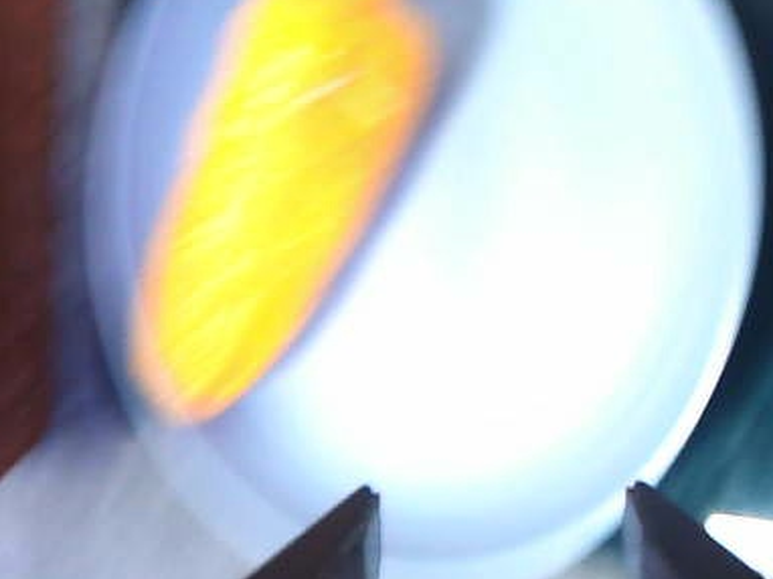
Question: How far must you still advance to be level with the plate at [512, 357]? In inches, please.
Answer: about 4.6in

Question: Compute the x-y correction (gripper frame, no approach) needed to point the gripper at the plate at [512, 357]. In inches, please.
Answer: 0.1in right and 1.2in down

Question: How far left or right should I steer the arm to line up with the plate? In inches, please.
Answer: 0.1in right

